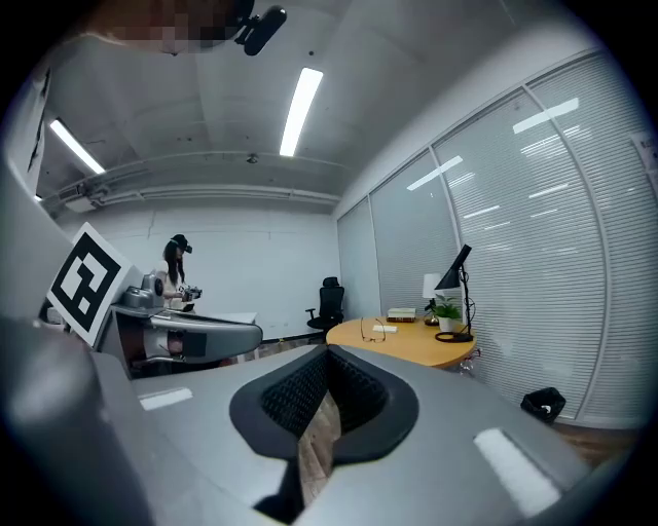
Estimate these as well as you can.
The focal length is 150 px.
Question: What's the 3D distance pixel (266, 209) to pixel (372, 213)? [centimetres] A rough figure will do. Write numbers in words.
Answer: Two hundred ten centimetres.

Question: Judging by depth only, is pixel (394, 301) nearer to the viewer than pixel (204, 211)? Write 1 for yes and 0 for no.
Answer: 1

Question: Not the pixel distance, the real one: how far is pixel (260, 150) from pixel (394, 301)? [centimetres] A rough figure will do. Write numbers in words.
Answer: Three hundred thirty-seven centimetres.

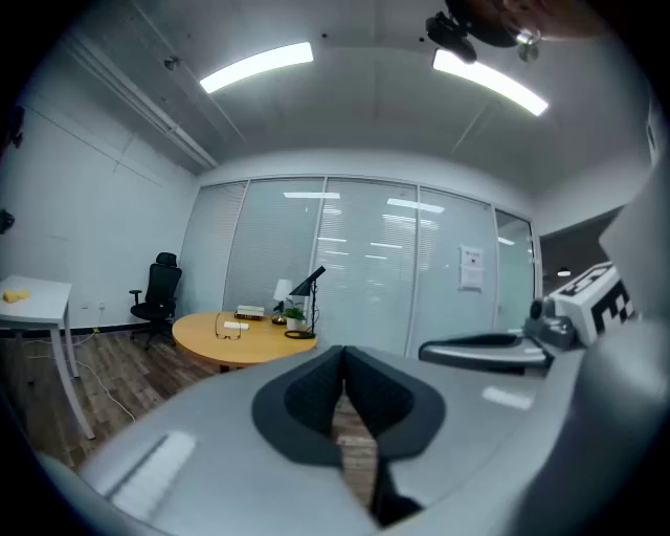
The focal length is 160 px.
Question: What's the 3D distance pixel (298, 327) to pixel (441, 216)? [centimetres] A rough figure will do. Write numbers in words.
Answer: One hundred ninety-one centimetres.

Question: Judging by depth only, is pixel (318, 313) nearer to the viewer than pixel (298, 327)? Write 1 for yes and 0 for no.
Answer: 0

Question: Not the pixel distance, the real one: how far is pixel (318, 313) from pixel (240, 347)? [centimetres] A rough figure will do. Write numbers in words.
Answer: Ninety-five centimetres.

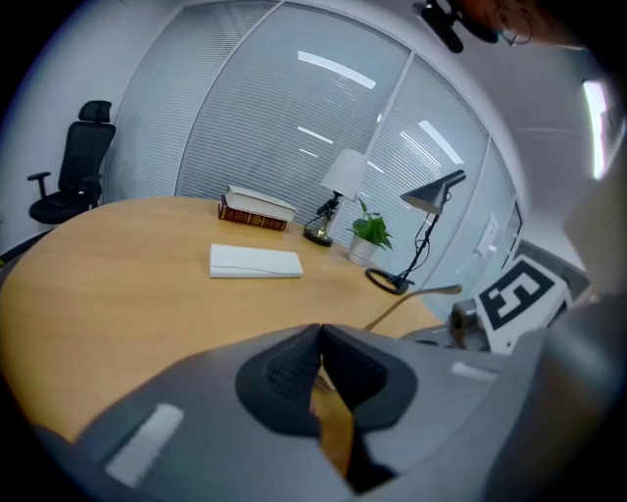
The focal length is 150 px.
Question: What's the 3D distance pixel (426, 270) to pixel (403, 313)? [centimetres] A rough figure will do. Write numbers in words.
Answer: One hundred eighteen centimetres.

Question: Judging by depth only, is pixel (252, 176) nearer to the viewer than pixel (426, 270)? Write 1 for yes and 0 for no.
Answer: 1

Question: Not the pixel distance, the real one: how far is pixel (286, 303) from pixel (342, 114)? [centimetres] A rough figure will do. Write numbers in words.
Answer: One hundred three centimetres.

